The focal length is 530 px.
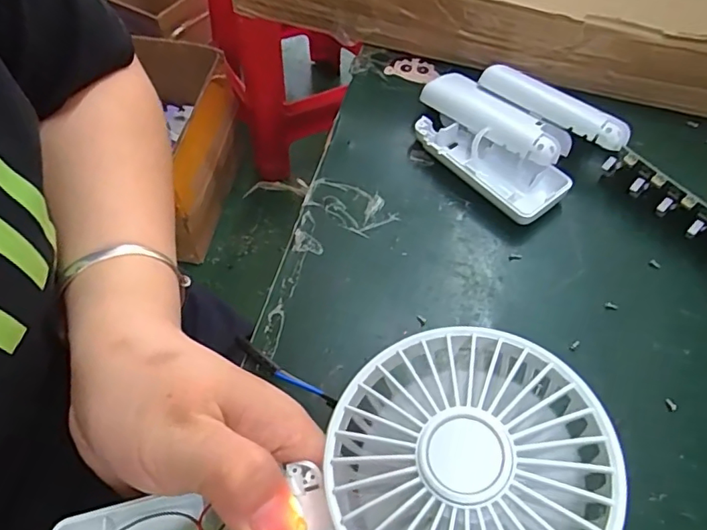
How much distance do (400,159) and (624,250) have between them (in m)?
0.142

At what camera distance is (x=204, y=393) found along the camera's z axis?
18.7 cm

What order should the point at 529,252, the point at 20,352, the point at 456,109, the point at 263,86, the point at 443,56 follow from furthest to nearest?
the point at 263,86, the point at 443,56, the point at 456,109, the point at 529,252, the point at 20,352

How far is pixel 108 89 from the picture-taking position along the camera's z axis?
303 mm

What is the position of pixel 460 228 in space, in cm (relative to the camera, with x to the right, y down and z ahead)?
(6.2, -2.1, 30.8)

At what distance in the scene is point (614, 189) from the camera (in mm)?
318

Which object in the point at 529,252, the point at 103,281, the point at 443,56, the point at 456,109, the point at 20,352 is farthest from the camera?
the point at 443,56

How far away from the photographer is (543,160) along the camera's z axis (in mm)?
312

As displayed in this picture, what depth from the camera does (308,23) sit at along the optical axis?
0.395 m

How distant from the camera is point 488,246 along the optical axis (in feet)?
0.985

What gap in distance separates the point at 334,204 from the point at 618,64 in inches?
8.17

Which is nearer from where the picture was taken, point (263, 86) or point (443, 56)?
point (443, 56)

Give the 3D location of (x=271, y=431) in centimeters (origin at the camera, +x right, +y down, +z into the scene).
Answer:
(-2.9, 5.9, 18.8)

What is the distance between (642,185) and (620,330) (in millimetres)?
94

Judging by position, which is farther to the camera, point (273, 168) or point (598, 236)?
point (273, 168)

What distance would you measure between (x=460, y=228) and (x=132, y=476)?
0.687 ft

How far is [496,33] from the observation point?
352mm

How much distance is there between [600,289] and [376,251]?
0.123 m

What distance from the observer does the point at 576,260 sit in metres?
0.296

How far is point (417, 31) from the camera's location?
0.371 metres

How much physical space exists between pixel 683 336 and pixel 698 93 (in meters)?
0.172

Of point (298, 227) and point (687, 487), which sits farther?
point (298, 227)

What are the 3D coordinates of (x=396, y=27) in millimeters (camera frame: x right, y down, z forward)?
(30, -166, 373)
